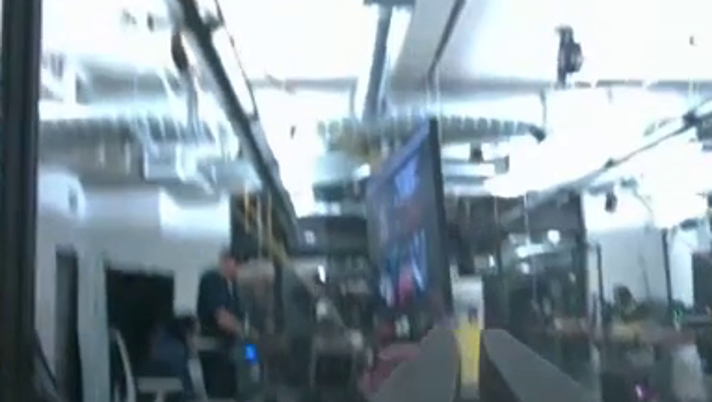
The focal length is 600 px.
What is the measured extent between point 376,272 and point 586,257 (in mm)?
3936

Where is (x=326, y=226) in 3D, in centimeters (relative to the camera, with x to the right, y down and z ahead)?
(-22.1, 20.7, 480.8)

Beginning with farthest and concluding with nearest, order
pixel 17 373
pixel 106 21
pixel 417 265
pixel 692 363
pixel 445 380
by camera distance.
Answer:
1. pixel 692 363
2. pixel 106 21
3. pixel 417 265
4. pixel 17 373
5. pixel 445 380

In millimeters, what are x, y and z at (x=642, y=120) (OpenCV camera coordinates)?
(2393, -676, 4862)

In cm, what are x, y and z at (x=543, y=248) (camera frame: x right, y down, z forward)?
(163.6, 41.3, 507.4)

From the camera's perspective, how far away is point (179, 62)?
14.265ft

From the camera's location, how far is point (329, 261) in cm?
476.2

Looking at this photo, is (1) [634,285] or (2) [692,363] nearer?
(2) [692,363]

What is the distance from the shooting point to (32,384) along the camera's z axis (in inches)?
28.40

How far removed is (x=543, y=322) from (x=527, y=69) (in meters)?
2.082

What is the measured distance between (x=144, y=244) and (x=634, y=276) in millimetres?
3880

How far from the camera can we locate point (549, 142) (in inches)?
199.98

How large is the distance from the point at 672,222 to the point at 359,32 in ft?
9.585

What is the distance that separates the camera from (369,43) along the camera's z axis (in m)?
4.328

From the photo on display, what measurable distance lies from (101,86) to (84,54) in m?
0.464

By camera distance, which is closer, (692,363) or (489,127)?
(692,363)

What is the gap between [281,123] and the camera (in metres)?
5.050

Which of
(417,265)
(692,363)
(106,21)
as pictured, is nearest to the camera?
(417,265)

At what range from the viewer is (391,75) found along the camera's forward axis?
4.686 m

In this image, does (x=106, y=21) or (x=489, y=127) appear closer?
(x=106, y=21)

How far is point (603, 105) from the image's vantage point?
4.847 metres

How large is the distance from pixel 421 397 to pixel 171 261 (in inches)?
188.29

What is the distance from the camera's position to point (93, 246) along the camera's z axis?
451.6 centimetres
